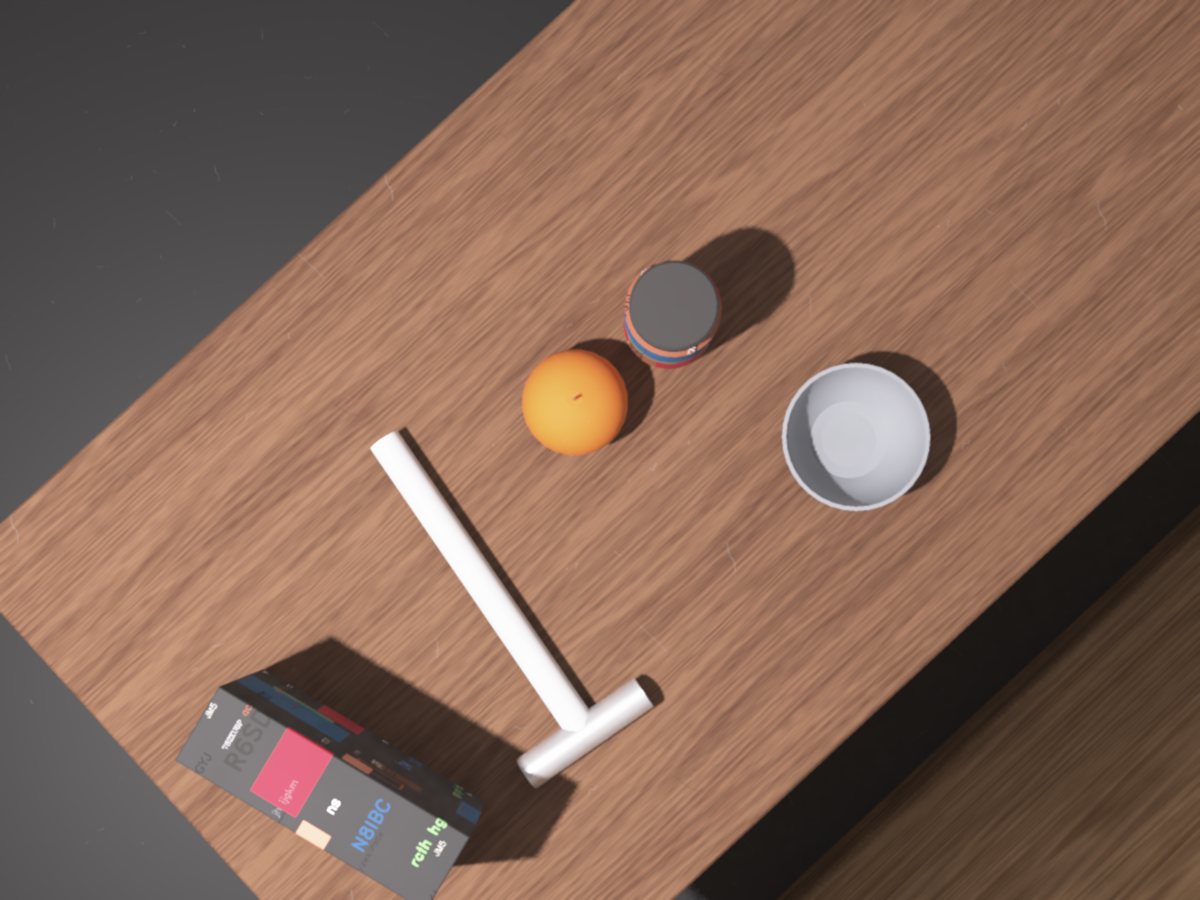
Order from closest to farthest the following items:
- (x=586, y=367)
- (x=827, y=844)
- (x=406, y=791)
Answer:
(x=406, y=791) < (x=586, y=367) < (x=827, y=844)

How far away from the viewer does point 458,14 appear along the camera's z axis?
232.9 centimetres

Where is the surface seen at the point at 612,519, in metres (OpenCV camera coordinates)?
(0.010, 0.054, 1.466)

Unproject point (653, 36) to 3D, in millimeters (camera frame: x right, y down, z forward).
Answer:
(42, -326, 1482)

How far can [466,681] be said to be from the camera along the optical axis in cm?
146.0

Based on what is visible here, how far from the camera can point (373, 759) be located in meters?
1.358

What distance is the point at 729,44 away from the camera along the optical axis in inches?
58.33

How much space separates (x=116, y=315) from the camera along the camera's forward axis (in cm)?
231.5

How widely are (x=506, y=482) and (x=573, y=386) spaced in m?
0.114

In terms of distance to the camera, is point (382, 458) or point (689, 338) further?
point (382, 458)

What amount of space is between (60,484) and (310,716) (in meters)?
0.283

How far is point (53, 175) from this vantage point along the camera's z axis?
2.323 meters

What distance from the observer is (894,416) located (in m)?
1.455

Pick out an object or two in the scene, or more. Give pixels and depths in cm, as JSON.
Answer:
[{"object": "bowl", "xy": [856, 437], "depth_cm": 146.4}, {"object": "hammer", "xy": [512, 627], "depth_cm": 143.7}]

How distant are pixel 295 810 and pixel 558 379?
36.6 centimetres

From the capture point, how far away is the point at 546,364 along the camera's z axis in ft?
4.637

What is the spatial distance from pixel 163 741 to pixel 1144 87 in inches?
36.30

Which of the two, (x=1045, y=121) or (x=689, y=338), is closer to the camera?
(x=689, y=338)
